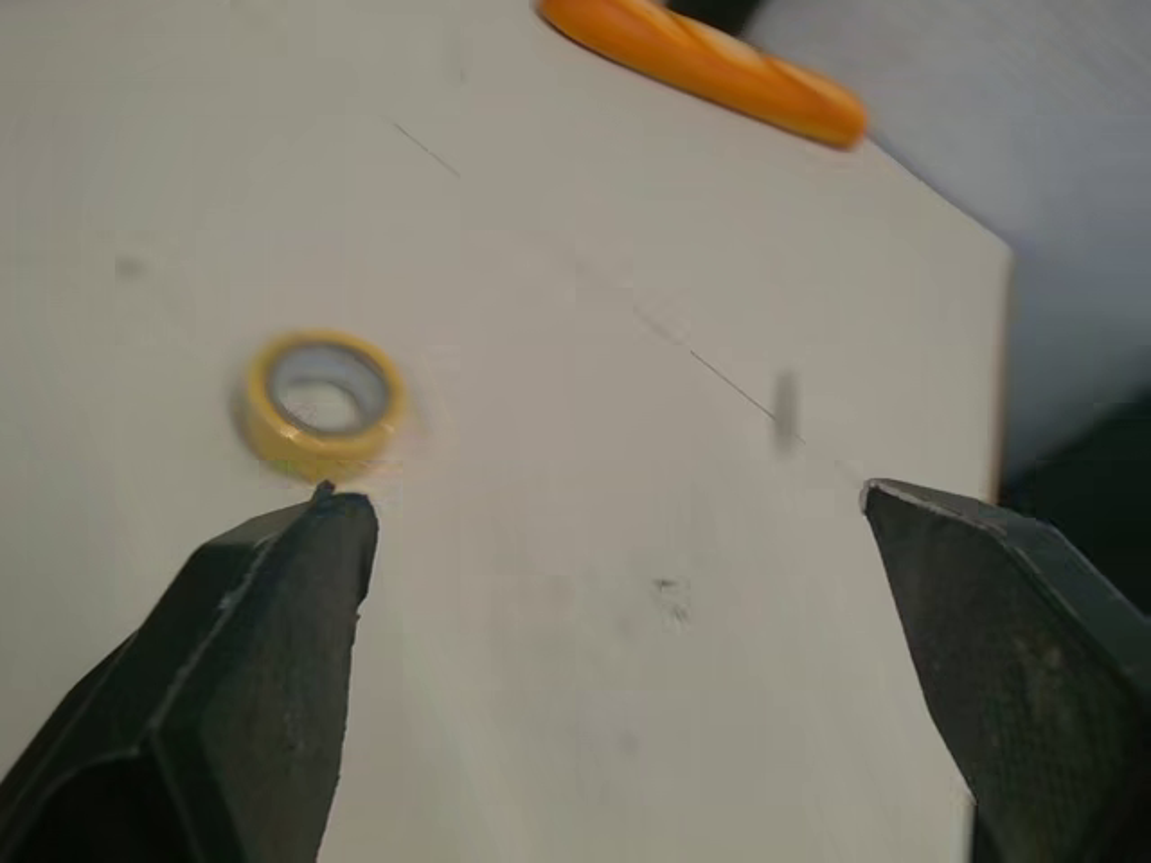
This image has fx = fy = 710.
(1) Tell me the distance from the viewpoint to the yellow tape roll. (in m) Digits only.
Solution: 0.221
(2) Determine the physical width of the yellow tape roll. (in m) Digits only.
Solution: 0.044
